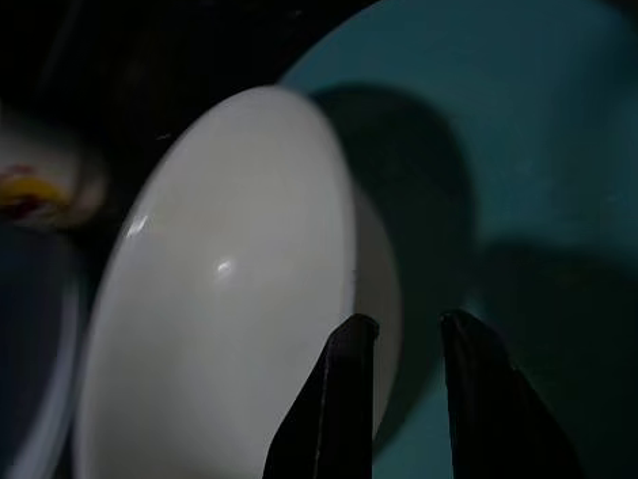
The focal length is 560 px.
[request] which is nearer, the point at (88,472) or the point at (602,269)
[reply] the point at (602,269)
[request] which is nearer, the point at (63,187) or the white bowl at pixel (219,338)
[reply] the white bowl at pixel (219,338)
[request] How far is the point at (173,432) from where the picture was taken (cm)? Round it.
[reply] 20 cm
[request] What distance separates the point at (221,312) from the camera (cm)? Round it.
[reply] 22 cm
[request] Find the depth of the point at (215,223). [cm] Round it.
[reply] 21 cm
[request] distance from camera to the point at (185,179) (cm)? Round it.
[reply] 20 cm
